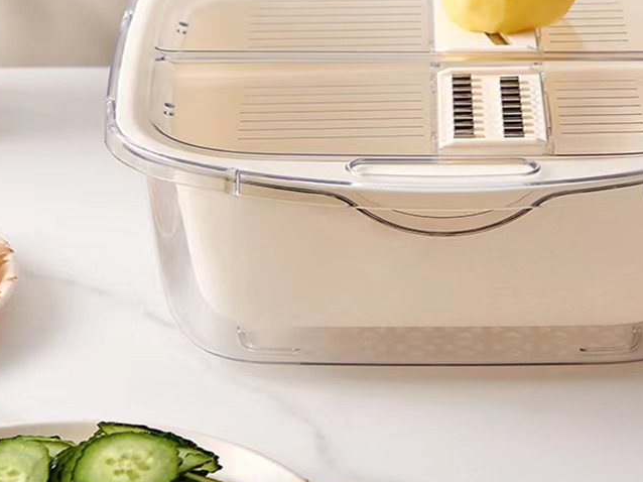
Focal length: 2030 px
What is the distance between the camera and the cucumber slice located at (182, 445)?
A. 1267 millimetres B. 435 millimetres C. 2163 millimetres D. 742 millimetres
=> D. 742 millimetres
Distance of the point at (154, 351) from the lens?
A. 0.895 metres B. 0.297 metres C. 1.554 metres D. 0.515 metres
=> A. 0.895 metres
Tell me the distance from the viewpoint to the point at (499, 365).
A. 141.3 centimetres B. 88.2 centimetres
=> B. 88.2 centimetres
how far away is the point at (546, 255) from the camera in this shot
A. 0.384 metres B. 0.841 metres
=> B. 0.841 metres
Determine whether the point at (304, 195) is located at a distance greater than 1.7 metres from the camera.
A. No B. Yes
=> A. No
